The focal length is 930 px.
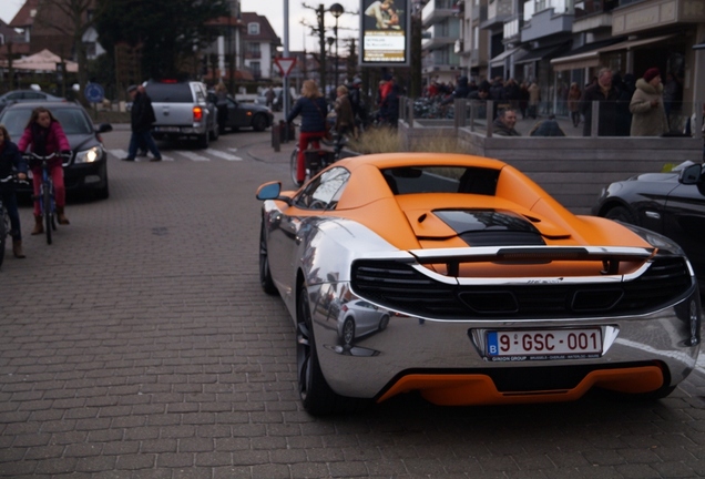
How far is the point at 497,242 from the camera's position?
4.74m

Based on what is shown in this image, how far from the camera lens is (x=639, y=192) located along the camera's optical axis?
329 inches

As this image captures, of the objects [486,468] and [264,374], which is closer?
[486,468]

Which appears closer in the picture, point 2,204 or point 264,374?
point 264,374

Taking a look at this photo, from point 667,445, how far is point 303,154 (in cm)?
1235

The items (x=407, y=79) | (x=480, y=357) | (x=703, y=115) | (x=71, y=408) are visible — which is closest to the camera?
(x=480, y=357)

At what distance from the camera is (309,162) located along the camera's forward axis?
16.2 m

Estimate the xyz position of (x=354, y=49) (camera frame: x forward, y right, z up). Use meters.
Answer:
(50.47, 0.09, 10.30)

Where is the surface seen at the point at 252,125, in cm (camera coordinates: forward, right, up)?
(3478, -374, 424)

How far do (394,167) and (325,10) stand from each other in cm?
3809

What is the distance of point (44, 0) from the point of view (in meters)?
48.1

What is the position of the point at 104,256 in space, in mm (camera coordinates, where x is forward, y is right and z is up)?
(10375, -2758, -191)

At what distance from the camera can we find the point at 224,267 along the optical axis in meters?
9.62

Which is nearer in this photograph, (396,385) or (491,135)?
(396,385)

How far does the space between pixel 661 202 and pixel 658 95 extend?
618 cm

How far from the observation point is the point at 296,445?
464 centimetres

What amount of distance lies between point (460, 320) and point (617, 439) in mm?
1145

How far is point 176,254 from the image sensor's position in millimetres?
10469

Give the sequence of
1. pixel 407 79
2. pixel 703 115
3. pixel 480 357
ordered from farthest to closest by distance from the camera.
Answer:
pixel 407 79
pixel 703 115
pixel 480 357

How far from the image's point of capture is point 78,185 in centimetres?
1500

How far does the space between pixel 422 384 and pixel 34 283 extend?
5.63m

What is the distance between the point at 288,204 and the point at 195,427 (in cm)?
252

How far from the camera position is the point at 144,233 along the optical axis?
1209cm
